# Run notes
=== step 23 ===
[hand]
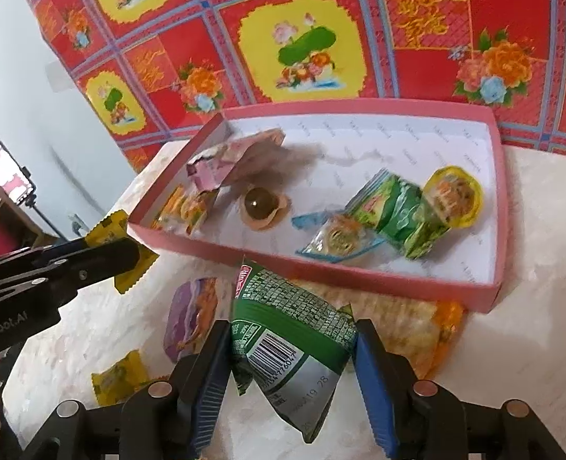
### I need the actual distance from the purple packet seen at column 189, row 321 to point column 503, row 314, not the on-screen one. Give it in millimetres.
187 mm

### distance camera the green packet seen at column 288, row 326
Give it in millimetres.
105 mm

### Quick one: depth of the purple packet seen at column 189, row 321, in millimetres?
189 mm

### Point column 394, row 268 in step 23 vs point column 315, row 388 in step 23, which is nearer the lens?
point column 315, row 388 in step 23

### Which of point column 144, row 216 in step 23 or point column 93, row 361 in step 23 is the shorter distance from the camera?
point column 93, row 361 in step 23

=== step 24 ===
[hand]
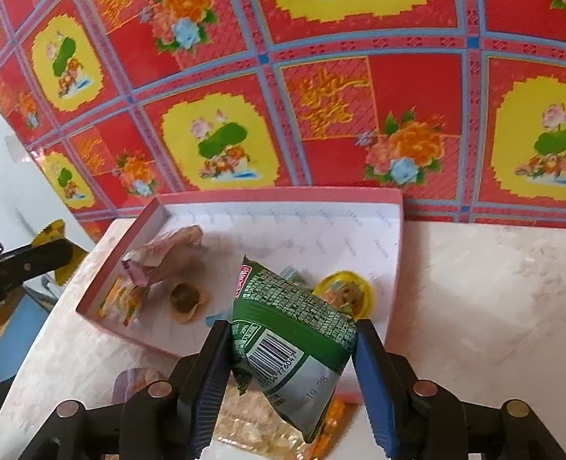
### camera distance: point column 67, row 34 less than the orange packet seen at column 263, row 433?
no

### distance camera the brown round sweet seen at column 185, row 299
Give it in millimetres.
261 mm

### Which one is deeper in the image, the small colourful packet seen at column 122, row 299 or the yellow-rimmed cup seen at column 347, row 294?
the small colourful packet

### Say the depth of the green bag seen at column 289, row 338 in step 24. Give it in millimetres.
103 mm

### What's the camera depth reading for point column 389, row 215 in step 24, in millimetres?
272 mm

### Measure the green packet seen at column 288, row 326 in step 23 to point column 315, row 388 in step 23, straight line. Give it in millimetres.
23 mm

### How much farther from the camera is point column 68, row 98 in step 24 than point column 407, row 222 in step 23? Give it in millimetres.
116 mm

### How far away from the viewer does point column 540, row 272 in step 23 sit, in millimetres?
149 mm

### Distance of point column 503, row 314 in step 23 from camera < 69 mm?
no

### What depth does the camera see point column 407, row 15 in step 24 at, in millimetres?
159 mm

